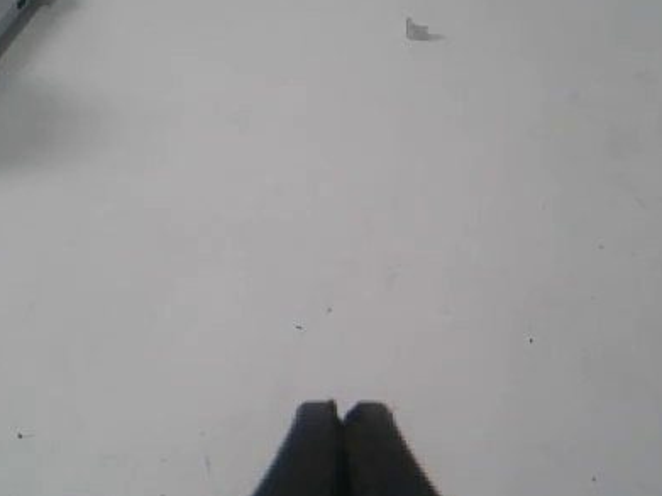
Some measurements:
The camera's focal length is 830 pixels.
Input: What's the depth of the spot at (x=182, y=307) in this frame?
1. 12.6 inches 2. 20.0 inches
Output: 1.
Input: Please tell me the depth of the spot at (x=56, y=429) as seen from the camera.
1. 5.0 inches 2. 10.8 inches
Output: 2.
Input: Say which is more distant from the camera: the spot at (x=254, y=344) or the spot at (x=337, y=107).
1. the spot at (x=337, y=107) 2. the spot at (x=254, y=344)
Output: 1.
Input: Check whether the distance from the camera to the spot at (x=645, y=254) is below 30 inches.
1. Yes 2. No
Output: 1.
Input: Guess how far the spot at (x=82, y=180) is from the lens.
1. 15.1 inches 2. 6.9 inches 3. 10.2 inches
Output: 1.
